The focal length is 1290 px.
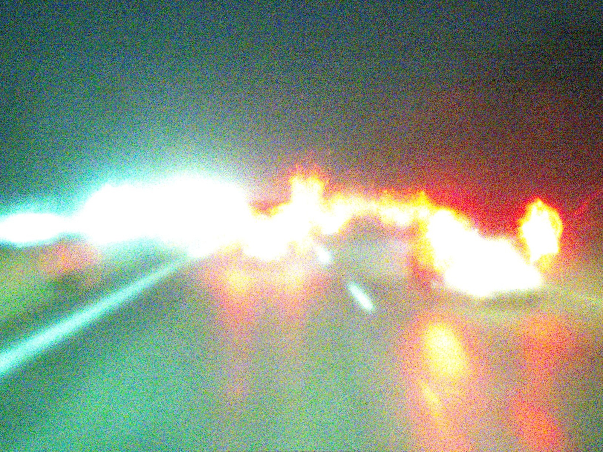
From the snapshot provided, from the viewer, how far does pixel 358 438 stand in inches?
334

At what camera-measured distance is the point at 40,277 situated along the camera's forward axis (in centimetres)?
1894

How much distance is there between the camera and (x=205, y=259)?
29.1 meters

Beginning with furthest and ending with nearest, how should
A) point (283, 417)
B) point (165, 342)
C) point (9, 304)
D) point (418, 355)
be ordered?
point (9, 304) > point (165, 342) > point (418, 355) > point (283, 417)

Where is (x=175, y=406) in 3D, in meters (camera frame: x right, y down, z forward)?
(-0.94, 1.34, 9.61)

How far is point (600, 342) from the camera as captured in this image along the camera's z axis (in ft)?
48.2

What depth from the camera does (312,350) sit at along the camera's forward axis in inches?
538

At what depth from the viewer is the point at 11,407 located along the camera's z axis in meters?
9.58

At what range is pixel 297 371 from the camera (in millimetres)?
11816

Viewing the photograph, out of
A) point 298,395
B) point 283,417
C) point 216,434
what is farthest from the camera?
point 298,395

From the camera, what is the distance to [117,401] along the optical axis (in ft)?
32.6

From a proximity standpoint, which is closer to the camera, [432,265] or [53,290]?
[432,265]

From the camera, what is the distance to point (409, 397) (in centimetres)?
1050

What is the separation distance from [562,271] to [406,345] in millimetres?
4919

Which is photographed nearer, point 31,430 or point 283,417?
point 31,430

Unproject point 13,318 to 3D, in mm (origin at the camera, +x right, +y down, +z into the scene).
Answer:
(-3650, 1168, 16338)

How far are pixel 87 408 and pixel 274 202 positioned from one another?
19616 mm

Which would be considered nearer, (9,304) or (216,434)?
(216,434)

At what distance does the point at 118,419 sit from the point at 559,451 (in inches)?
121

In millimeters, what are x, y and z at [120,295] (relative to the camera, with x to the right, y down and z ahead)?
(-2900, 1100, 20674)

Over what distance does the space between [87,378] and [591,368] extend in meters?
4.68

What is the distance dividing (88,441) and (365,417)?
7.05 ft

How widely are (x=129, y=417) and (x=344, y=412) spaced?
1610 mm
